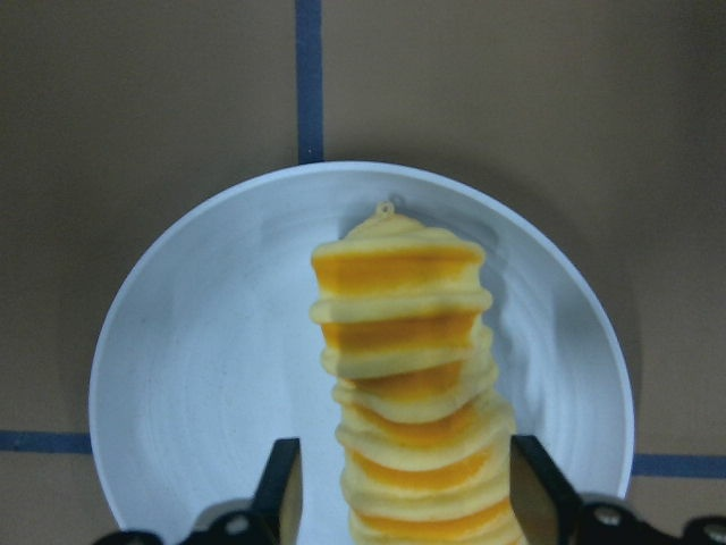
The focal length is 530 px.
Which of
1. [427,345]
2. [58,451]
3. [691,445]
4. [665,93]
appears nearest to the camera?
[427,345]

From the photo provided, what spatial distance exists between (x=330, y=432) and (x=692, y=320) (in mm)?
149

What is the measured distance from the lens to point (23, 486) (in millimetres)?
244

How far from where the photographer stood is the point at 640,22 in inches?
7.33

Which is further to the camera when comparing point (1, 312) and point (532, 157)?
point (1, 312)

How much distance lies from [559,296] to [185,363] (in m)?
0.15

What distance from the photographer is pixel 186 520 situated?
0.731 ft

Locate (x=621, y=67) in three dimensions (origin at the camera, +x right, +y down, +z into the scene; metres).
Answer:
(0.092, -0.074, 0.189)

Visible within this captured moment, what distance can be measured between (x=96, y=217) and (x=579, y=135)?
0.635ft

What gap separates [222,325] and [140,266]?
0.04 m

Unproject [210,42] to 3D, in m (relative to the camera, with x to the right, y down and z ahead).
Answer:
(-0.059, -0.088, 0.202)

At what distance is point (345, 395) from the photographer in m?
0.18

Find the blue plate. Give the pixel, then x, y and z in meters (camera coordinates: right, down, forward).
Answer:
[193, 374], at (-0.072, 0.042, 0.220)

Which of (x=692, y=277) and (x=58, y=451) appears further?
(x=58, y=451)

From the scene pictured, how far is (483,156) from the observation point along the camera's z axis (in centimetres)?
19.9

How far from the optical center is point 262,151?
0.681 ft

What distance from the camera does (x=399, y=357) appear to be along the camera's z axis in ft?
0.55

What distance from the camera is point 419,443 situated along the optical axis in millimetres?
169

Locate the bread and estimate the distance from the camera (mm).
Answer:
[402,342], 168 mm
